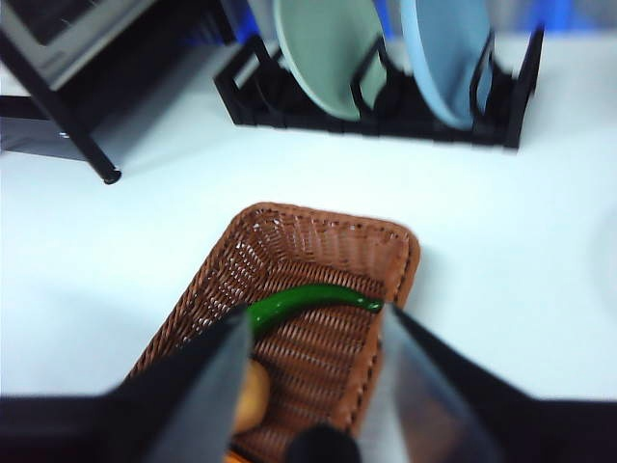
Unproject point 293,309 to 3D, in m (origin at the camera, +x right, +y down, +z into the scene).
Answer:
(-0.020, 0.072, 0.392)

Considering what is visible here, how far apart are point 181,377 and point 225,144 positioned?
594 mm

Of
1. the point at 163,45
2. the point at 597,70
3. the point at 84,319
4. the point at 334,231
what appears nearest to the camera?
the point at 334,231

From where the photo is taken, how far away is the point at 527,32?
0.630m

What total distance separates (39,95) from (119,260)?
222 mm

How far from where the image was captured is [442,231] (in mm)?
455

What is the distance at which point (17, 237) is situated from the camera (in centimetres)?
62.1

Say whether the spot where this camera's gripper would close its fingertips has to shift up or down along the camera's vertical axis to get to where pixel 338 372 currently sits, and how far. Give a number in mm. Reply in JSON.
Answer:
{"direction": "down", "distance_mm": 91}

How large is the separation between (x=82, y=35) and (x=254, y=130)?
0.258m

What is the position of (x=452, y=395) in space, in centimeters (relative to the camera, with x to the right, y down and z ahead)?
(2.5, 3.1, 8.1)

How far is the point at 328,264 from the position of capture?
439mm

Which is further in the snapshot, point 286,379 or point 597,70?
point 597,70

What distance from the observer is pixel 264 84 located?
63.7cm

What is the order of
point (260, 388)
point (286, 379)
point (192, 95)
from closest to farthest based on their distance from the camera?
point (260, 388) → point (286, 379) → point (192, 95)

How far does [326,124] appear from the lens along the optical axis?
23.46 inches

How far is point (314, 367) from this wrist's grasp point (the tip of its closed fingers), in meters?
0.269

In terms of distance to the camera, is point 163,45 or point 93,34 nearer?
point 93,34

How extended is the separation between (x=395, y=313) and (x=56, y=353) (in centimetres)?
47.5

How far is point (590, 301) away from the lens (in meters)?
0.371

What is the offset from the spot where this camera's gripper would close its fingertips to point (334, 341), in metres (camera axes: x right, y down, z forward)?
(0.015, 0.070, 0.265)

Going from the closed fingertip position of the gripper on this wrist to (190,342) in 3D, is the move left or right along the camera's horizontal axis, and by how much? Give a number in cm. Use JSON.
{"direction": "left", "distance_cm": 3.0}

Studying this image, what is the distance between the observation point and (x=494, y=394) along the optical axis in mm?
80

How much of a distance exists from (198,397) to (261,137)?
58.1 centimetres

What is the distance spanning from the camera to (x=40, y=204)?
66.2 centimetres

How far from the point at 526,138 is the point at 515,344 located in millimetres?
263

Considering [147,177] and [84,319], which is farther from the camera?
[147,177]

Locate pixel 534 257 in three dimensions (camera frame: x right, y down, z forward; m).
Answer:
(0.205, 0.025, 0.411)
